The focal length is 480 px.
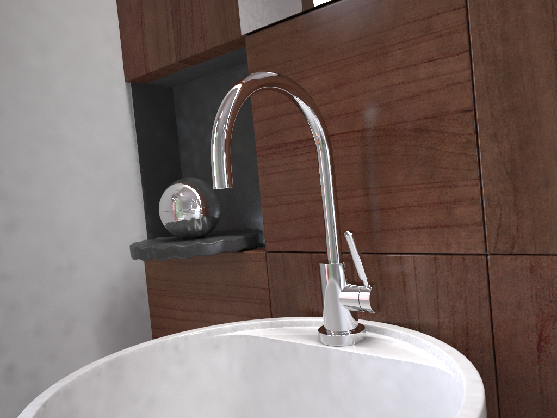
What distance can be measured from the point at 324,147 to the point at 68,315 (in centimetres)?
53

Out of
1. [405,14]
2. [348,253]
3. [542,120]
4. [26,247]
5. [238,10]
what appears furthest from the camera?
[26,247]

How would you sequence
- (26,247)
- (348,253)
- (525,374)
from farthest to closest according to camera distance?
1. (26,247)
2. (348,253)
3. (525,374)

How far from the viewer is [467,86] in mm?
509

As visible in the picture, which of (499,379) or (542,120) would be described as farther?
(499,379)

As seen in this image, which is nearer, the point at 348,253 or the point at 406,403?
the point at 406,403

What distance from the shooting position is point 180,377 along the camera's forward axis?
0.62m

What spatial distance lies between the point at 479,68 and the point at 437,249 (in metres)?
0.20

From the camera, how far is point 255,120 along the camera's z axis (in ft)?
2.32

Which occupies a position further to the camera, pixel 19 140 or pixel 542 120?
pixel 19 140

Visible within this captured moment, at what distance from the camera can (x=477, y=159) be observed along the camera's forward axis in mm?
511

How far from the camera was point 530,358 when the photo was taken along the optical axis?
1.62 feet

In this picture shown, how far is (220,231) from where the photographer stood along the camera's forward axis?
0.92 meters

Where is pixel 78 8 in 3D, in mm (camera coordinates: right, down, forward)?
(-350, -350, 843)

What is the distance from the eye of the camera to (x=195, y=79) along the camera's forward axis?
95 cm

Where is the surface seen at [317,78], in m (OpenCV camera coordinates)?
(0.05, -0.17, 0.63)

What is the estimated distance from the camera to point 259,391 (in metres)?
0.64

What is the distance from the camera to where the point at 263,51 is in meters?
0.68

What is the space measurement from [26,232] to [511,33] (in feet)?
2.36

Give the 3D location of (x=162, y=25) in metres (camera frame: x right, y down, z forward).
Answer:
(-0.20, -0.31, 0.82)

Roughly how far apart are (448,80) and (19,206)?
0.65m

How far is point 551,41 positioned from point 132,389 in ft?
1.93

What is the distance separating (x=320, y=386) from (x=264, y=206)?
10.4 inches
